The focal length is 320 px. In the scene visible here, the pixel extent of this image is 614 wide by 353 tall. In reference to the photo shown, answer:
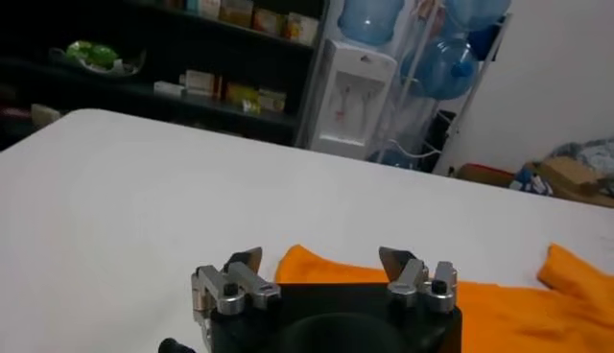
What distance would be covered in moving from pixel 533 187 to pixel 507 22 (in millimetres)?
987

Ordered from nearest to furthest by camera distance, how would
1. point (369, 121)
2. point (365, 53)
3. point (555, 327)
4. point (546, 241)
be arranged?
point (555, 327) → point (546, 241) → point (365, 53) → point (369, 121)

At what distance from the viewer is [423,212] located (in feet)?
1.45

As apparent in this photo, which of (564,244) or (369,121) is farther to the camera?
(369,121)

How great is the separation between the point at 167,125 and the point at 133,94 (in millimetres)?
1163

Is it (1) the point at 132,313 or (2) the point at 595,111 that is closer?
(1) the point at 132,313

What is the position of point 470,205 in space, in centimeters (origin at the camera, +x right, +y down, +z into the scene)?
(25.6, 4.2, 49.9)

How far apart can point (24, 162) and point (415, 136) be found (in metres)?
1.96

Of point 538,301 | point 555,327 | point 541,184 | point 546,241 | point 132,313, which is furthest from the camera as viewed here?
point 541,184

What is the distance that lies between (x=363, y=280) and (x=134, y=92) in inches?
59.05

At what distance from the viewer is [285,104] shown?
1.75 meters

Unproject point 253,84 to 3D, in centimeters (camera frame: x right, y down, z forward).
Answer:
(-30.9, -51.8, 172.9)

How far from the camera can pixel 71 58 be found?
1376 millimetres

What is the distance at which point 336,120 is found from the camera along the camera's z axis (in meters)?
1.54

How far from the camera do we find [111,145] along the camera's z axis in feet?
1.28

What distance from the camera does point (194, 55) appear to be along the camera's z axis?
5.386 feet

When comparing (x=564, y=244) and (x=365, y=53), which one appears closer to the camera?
(x=564, y=244)

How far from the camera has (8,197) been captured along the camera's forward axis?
280 millimetres

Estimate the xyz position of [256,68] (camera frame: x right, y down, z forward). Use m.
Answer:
(-0.288, -0.597, 1.698)

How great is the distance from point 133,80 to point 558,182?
248.4 cm

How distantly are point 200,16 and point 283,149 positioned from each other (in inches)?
47.12

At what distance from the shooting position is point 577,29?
5.694 feet

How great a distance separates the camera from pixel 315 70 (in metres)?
1.58
